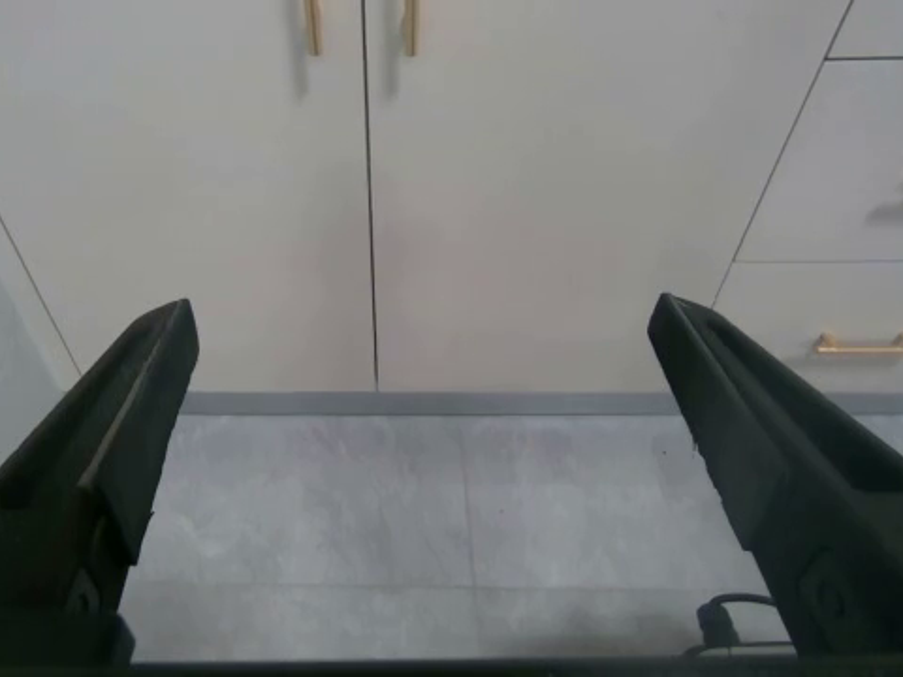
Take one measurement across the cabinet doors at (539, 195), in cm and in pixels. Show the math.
Physical size ≈ 41.9 cm
Edge pixels: (375, 195), (757, 195)
Size in pixels = 757 - 375 = 382 px
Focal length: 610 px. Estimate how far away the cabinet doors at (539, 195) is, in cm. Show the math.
Depth = focal length * physical size / size in pixels = 610 * 41.9 / 382 = 66.9 cm
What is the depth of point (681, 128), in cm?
60.4
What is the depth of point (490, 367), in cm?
85.1
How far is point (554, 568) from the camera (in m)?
0.827
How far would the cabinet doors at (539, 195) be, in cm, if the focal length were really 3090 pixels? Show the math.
Depth = focal length * physical size / size in pixels = 3090 * 41.9 / 382 = 338.9 cm
